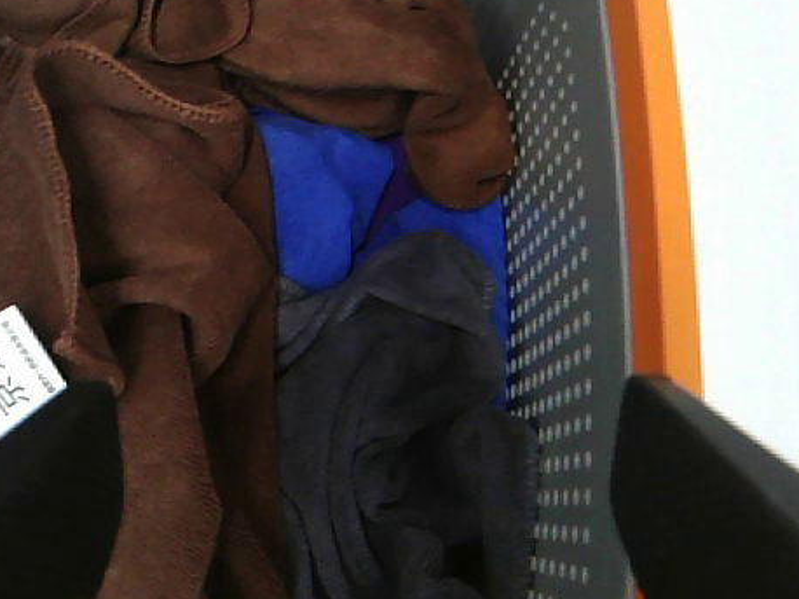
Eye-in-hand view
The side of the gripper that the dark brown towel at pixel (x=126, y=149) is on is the left.
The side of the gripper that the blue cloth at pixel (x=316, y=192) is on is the left.
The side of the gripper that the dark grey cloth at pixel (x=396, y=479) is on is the right.
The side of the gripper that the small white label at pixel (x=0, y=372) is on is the left.
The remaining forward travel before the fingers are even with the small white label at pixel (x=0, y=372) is 4.7 in.
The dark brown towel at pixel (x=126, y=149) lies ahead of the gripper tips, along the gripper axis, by 6.9 in.
